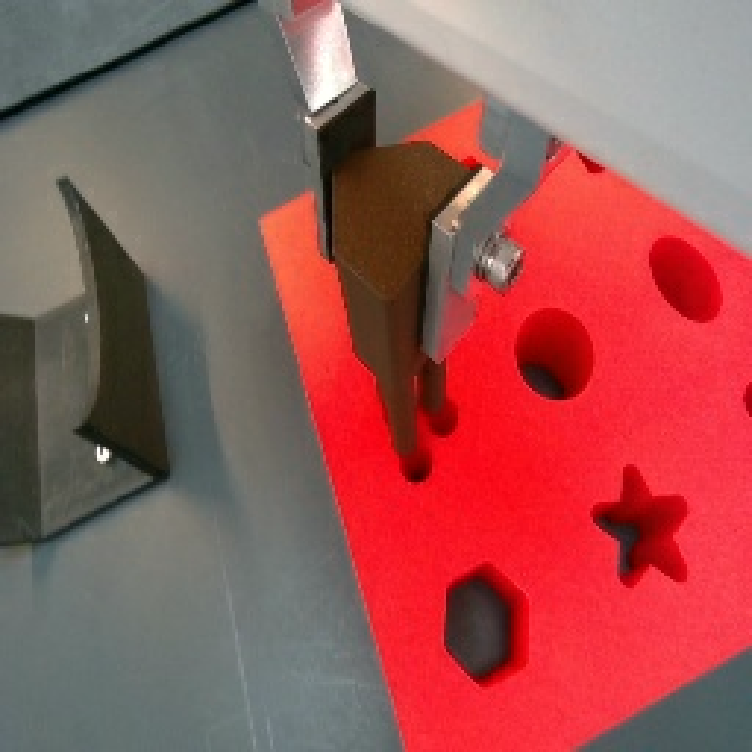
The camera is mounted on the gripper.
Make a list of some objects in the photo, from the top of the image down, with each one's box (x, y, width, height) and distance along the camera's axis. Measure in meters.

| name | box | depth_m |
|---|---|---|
| red shape sorting board | [261, 153, 491, 599] | 0.193 |
| black curved bracket | [0, 179, 170, 364] | 0.208 |

